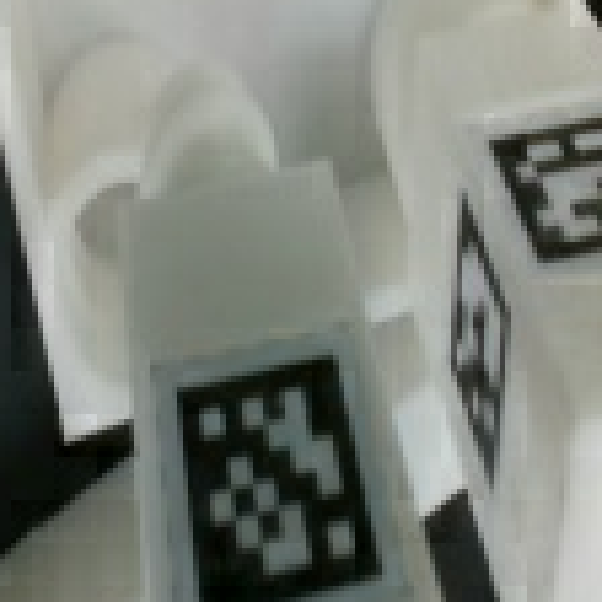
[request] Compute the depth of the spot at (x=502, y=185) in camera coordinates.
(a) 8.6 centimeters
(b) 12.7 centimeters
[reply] (b) 12.7 centimeters
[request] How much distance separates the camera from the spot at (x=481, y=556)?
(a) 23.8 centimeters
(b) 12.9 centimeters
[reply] (a) 23.8 centimeters
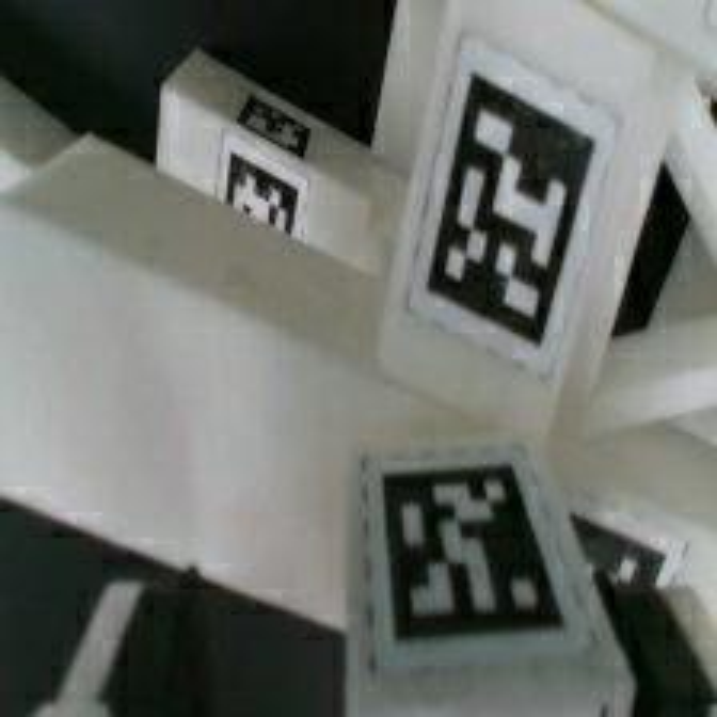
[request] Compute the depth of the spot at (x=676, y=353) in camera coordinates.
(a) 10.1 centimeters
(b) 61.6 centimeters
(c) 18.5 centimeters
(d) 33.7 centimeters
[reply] (a) 10.1 centimeters
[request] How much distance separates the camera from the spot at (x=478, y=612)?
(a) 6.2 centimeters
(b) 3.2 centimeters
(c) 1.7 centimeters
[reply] (a) 6.2 centimeters
